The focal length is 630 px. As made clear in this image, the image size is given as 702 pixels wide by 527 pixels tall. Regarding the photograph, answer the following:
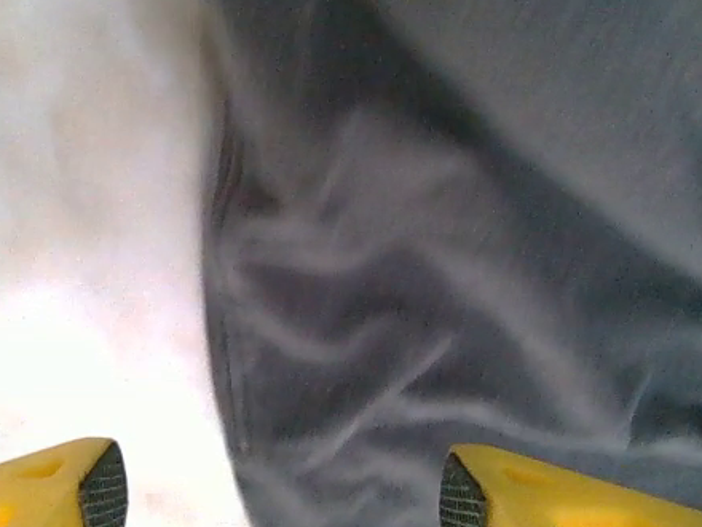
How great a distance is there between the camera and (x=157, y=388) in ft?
0.478

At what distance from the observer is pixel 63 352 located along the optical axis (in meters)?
0.133

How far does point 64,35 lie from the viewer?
11.2cm

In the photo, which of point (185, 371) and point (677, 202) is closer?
point (185, 371)

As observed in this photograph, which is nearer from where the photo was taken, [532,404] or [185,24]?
[185,24]

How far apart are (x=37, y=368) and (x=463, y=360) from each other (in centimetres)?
10.8

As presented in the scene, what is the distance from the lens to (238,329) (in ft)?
0.487

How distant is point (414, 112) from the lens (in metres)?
0.143

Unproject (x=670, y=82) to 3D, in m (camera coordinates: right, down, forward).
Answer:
(0.079, -0.045, 0.163)

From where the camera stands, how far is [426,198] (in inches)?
6.06

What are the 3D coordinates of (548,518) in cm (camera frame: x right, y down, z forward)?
(2.2, 2.8, 7.3)

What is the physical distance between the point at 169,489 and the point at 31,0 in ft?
0.384

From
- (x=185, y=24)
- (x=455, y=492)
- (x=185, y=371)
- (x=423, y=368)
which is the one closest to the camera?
(x=455, y=492)

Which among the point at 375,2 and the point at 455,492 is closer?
the point at 455,492

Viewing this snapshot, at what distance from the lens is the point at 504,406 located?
186mm

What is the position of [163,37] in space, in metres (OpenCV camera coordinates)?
(-0.037, -0.045, 0.120)

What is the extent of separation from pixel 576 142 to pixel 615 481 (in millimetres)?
117

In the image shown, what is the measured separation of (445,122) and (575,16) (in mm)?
38

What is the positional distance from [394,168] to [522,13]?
0.044 m

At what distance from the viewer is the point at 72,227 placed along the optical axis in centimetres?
12.5

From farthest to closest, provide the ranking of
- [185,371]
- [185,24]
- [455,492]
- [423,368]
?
[423,368], [185,371], [185,24], [455,492]

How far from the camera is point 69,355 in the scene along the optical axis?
0.134 meters
